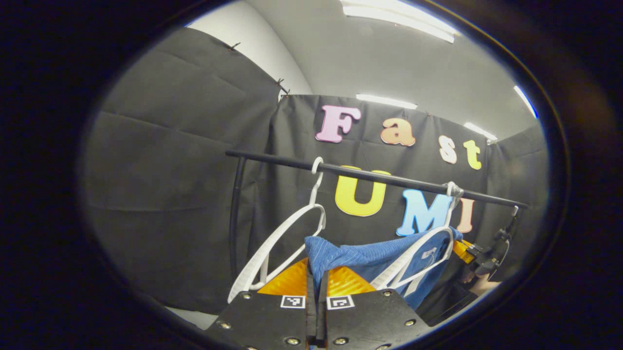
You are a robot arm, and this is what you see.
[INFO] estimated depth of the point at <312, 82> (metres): 2.26
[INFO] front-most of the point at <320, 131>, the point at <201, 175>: point at <201, 175>
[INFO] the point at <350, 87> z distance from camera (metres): 2.23
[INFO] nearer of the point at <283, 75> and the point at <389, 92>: point at <283, 75>
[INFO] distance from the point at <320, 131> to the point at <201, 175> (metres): 0.79
